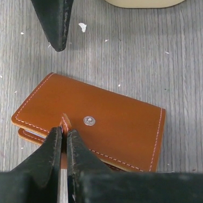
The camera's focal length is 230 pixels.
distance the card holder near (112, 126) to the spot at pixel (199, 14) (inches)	5.3
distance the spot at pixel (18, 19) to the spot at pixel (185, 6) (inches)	6.4
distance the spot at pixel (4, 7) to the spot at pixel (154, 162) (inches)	8.3
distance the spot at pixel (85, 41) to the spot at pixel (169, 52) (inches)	3.0
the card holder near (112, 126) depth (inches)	6.7
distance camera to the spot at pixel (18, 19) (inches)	9.3
